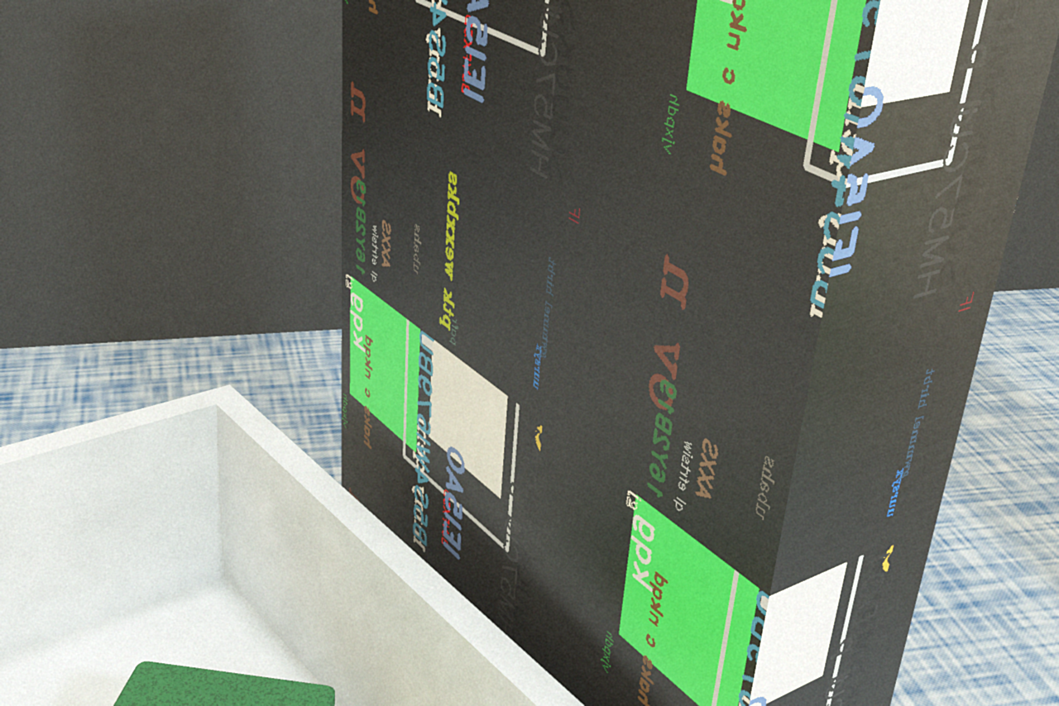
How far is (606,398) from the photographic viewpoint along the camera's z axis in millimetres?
312

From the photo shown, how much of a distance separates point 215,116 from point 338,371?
0.130 m

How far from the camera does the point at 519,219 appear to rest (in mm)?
326

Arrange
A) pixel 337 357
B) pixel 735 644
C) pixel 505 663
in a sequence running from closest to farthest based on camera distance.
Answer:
pixel 735 644
pixel 505 663
pixel 337 357

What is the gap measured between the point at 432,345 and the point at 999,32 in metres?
0.183

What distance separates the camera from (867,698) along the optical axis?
32.6cm

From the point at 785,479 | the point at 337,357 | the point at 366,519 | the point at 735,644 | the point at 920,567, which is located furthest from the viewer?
the point at 337,357

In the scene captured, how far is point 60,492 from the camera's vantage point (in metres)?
0.428

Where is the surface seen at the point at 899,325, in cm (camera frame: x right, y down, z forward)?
(7.4, -0.6, 26.6)

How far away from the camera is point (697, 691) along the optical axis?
1.012 feet

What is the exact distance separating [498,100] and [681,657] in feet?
0.458

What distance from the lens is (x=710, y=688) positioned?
0.998ft

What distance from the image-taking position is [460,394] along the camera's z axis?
14.54 inches

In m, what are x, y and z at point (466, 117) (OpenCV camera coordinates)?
(-0.016, -0.059, 0.336)

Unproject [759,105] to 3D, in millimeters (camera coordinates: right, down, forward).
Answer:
(43, -47, 251)

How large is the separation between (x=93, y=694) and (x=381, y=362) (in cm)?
14.4

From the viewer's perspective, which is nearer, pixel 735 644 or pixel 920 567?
pixel 735 644

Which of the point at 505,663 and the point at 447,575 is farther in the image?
the point at 447,575

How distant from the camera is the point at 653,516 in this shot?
308 mm

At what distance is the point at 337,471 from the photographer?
0.556 meters

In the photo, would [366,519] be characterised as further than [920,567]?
Yes

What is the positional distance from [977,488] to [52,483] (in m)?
0.380

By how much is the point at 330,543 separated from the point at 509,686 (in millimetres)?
90
